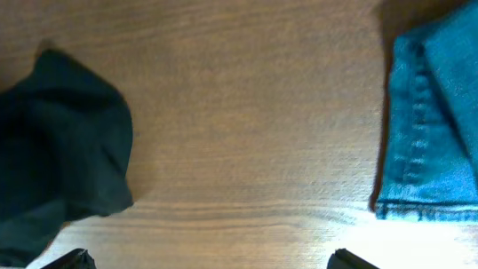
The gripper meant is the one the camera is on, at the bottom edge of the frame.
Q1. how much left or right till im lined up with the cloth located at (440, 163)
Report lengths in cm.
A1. It comes to 17.1 cm right.

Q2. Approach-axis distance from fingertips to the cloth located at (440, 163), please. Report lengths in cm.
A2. Roughly 12.1 cm ahead of the tips.

